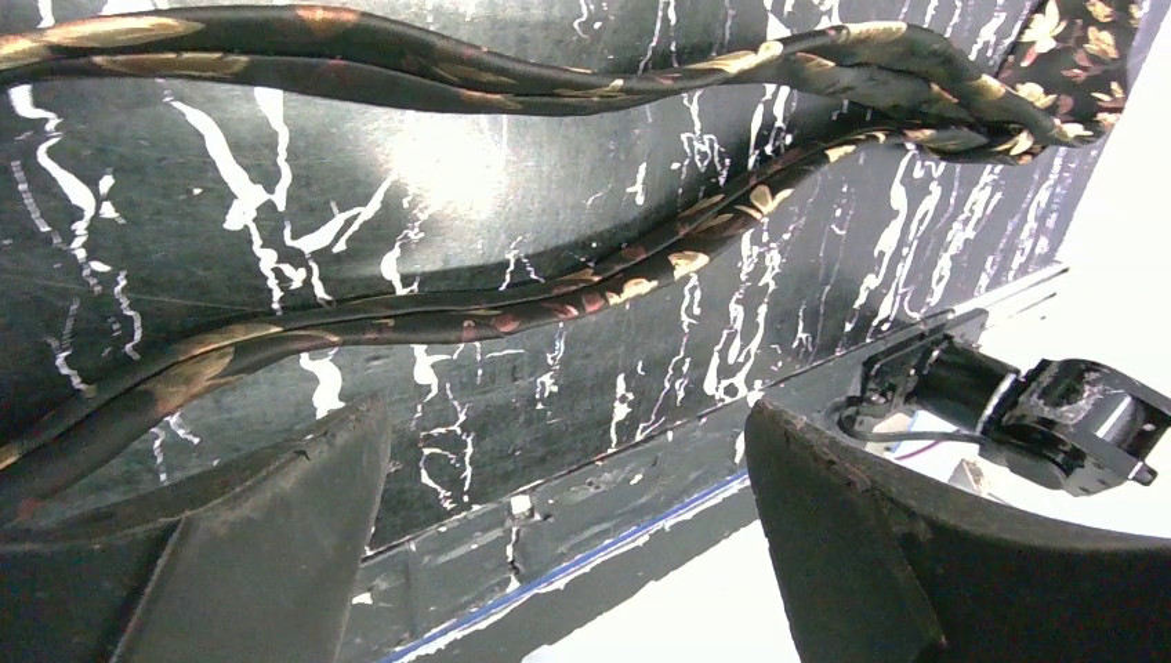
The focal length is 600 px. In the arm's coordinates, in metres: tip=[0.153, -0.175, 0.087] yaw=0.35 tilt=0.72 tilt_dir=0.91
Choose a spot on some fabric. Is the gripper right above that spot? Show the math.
Fabric: at (323, 51)
Where the gripper would land: (445, 310)
Gap right in the picture ≈ -0.026 m
Gap up in the picture ≈ 0.079 m
Picture right, in the arm's axes = (cos(yaw), sin(yaw)) = (cos(0.35), sin(0.35)) = (0.939, 0.343)
Picture up, in the arm's axes = (-sin(yaw), cos(yaw)) = (-0.343, 0.939)
Move = gap right × picture right + gap up × picture up = -0.026 × (0.939, 0.343) + 0.079 × (-0.343, 0.939) = (-0.052, 0.065) m
Target = tip + move = (0.153, -0.175) + (-0.052, 0.065) = (0.101, -0.110) m
Length of the move = √((-0.052)² + 0.065²) = 0.083 m
Lined up (within 0.02 m)? 0.083 ≥ 0.02, so no
